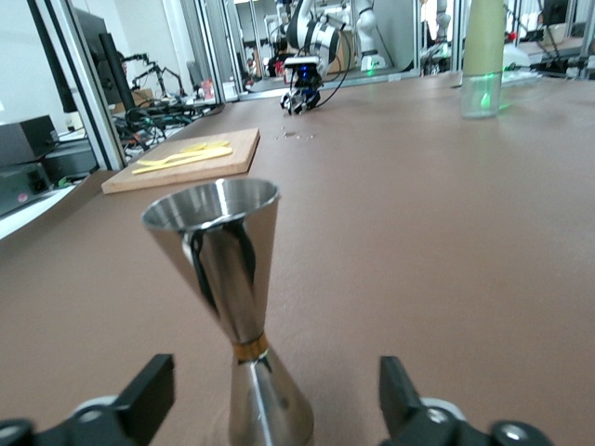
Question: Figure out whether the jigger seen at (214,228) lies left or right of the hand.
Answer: Left

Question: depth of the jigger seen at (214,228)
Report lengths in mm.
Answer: 116 mm

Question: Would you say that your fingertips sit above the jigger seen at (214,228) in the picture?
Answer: No

